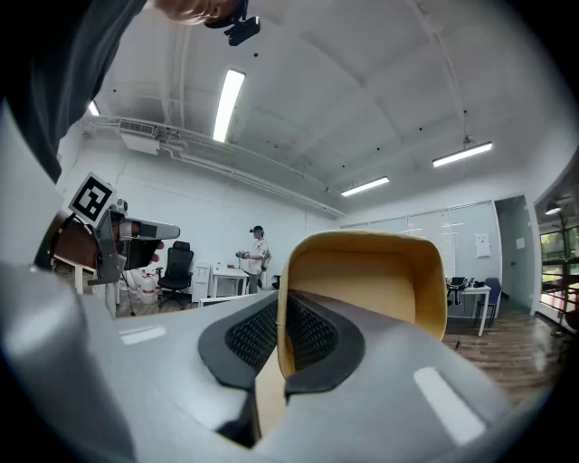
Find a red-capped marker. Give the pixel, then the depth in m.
The camera can't see the red-capped marker from here.
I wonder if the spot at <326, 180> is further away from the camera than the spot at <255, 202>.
Yep.
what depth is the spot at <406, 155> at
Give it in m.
2.62 meters.
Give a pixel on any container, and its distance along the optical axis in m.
<362, 290>, 0.12 meters
